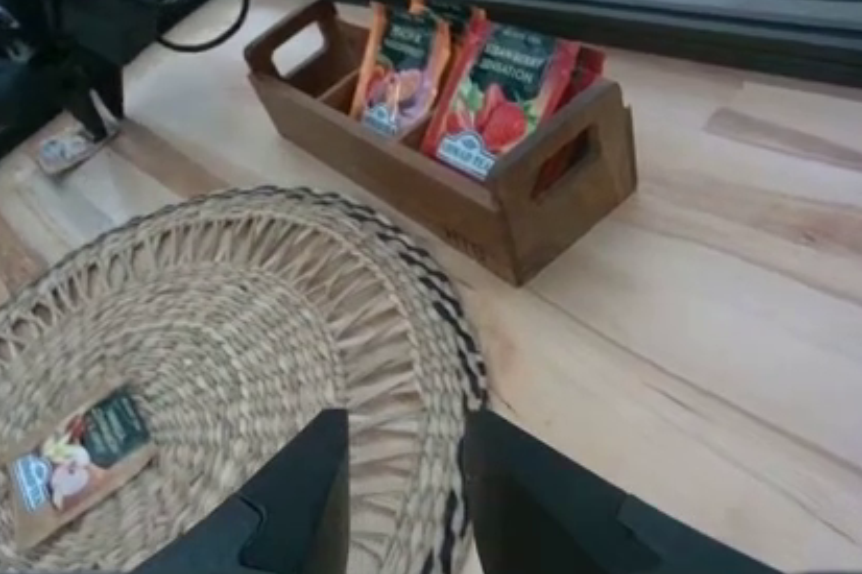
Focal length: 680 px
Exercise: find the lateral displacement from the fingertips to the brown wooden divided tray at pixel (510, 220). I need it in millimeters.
right by 58
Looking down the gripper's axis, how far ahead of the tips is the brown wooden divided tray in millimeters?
181
